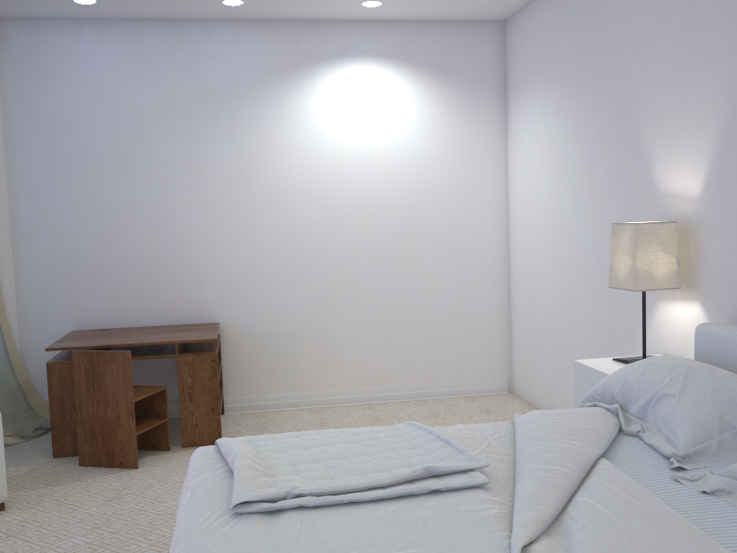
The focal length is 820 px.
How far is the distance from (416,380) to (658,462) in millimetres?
3218

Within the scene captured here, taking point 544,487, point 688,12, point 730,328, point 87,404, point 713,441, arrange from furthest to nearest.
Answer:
1. point 87,404
2. point 688,12
3. point 730,328
4. point 713,441
5. point 544,487

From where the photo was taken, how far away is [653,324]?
3.65 metres

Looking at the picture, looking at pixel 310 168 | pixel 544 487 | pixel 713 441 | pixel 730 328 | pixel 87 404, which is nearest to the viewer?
pixel 544 487

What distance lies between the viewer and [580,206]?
4.38 m

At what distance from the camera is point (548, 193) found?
4.83 m

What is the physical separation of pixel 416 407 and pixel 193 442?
148 cm

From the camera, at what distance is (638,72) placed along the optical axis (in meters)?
3.69

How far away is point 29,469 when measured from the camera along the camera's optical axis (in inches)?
168

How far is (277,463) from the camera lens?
2352mm

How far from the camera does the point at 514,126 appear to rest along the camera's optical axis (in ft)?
17.6

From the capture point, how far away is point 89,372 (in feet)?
13.9

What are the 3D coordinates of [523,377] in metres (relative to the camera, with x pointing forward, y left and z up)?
(5.41, -1.03, -0.67)

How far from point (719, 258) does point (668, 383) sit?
74cm

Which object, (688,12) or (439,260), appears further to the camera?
(439,260)

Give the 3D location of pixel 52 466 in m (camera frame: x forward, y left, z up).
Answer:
(4.33, 1.65, -0.99)

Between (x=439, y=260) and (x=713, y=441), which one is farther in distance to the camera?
(x=439, y=260)

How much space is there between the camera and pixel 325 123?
534 centimetres

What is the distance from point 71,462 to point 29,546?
1.17 m

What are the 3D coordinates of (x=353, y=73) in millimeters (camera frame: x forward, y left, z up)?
(5341, 95, 1308)

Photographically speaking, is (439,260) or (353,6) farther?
(439,260)

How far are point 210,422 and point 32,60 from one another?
8.03 feet

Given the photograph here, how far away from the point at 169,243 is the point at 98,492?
1832 mm
